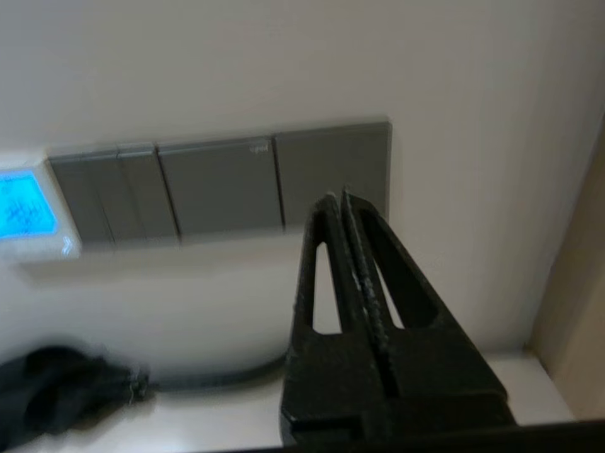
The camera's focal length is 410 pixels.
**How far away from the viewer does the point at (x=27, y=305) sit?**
around 38.6 cm

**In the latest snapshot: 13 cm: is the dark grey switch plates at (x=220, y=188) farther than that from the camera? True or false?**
true

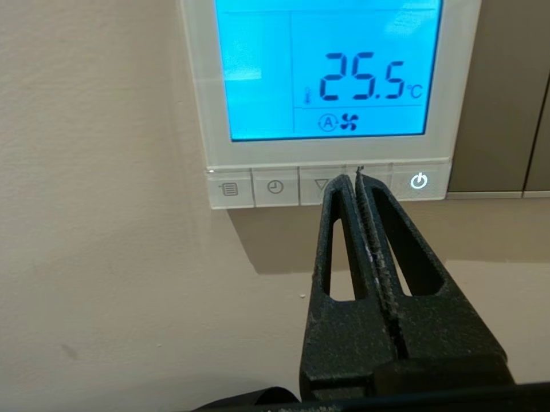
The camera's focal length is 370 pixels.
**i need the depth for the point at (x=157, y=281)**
around 17.2 cm

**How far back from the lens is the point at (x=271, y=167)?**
around 12.6 cm

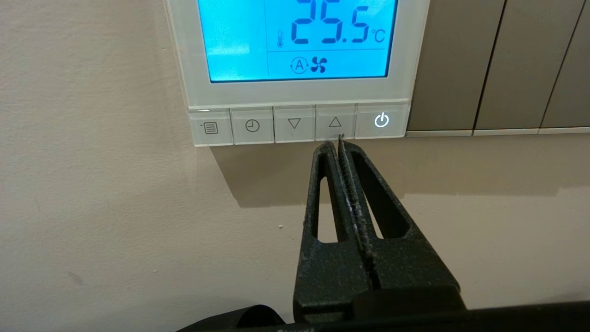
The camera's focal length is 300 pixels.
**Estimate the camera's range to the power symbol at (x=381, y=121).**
around 11.8 cm

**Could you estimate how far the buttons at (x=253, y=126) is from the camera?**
around 11.4 cm

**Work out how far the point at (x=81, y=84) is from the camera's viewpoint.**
around 11.6 cm

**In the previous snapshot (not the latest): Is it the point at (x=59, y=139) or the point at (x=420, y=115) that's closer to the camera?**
the point at (x=420, y=115)

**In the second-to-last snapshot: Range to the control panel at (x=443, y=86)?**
around 11.3 cm

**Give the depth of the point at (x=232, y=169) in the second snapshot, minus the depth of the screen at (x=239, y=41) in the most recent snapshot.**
2.7 cm

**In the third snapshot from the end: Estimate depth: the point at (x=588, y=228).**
around 33.0 cm

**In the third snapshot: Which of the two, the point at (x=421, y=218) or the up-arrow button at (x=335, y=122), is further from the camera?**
the point at (x=421, y=218)

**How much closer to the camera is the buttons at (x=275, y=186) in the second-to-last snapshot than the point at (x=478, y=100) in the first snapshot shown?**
15.9 cm

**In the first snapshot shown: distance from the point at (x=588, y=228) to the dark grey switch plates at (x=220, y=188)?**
around 29.3 cm

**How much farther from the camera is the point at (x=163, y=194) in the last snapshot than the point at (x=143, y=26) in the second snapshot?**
2.5 cm

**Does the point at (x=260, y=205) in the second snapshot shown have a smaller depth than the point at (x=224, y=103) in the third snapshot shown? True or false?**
false

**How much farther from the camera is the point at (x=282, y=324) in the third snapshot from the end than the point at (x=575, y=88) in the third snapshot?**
29.8 cm

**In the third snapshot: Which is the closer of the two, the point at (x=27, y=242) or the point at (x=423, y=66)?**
the point at (x=423, y=66)

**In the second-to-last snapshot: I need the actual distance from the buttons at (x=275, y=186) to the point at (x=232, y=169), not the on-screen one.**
around 1.6 cm

